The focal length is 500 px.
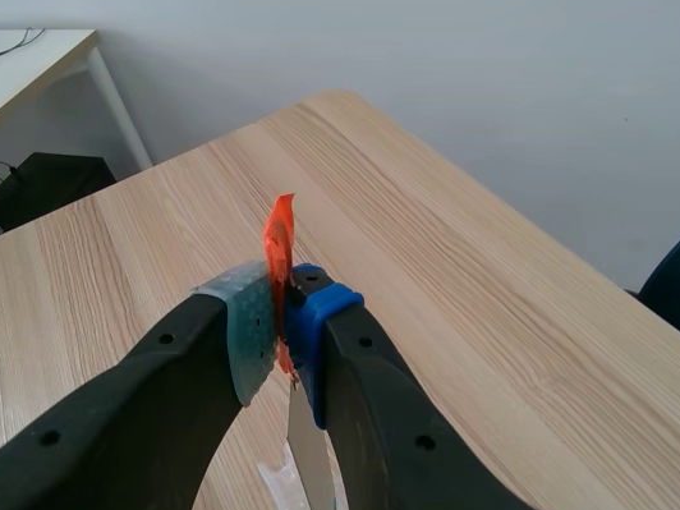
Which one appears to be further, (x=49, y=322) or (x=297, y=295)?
(x=49, y=322)

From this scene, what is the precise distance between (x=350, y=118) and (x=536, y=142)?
1.507 feet

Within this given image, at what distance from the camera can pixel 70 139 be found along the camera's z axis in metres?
1.279

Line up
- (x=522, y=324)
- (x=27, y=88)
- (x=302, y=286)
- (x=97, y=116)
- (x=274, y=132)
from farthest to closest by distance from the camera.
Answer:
(x=97, y=116), (x=27, y=88), (x=274, y=132), (x=522, y=324), (x=302, y=286)

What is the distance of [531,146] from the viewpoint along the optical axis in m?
0.997

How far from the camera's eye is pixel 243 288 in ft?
0.357

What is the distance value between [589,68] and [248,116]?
694 mm

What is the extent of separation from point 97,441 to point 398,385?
0.043 metres

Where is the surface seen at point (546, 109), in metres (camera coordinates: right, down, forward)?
(0.381, -0.269, 0.934)

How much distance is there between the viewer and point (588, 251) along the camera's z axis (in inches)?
44.85

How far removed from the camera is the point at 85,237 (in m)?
0.609

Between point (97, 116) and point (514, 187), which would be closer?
point (514, 187)

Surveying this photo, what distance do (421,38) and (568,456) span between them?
75.6 centimetres

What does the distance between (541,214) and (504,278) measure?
26.69 inches

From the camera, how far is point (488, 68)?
909mm

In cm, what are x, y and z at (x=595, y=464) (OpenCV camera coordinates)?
(19.2, 15.8, 37.2)

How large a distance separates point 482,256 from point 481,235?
30mm

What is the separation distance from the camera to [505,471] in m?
0.376

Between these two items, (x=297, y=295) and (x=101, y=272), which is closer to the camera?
(x=297, y=295)

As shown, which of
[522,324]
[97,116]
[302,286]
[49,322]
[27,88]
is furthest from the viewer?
[97,116]

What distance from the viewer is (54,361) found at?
49.0 centimetres

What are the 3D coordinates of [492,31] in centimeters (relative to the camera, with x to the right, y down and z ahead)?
(25.9, -38.0, 86.0)

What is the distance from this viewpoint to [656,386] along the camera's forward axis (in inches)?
16.01
